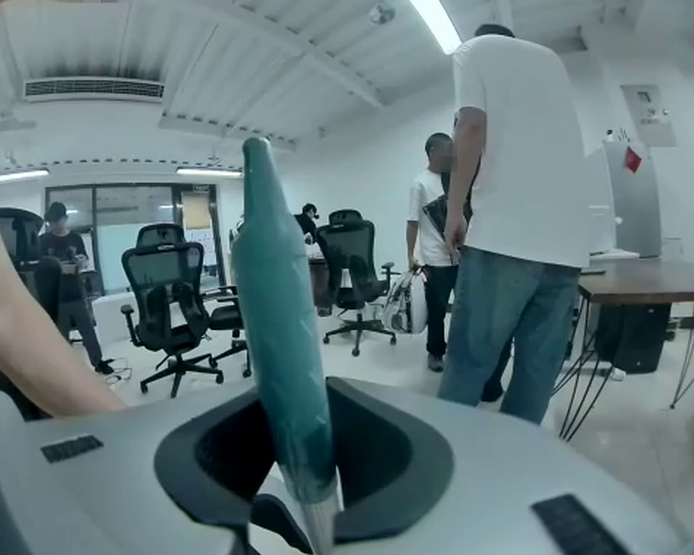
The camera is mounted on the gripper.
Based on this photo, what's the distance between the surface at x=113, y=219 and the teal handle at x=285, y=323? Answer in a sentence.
The Euclidean distance from the surface at x=113, y=219 to the teal handle at x=285, y=323 measures 16.0 feet.
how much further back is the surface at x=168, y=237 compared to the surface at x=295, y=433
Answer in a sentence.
The additional distance from the camera to the surface at x=168, y=237, beyond the surface at x=295, y=433, is 3.2 feet.
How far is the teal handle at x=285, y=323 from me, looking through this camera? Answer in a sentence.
Relative to the camera, the teal handle at x=285, y=323 sits at a depth of 0.2 feet.
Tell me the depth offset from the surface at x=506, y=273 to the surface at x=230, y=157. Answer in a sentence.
How much farther the surface at x=230, y=157 is than the surface at x=506, y=273 from the camera: 9.6 feet.
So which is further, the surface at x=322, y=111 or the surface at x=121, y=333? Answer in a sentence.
Comparing the surface at x=322, y=111 with the surface at x=121, y=333, the object at greater depth is the surface at x=322, y=111.
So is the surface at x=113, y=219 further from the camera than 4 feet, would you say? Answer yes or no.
Yes.
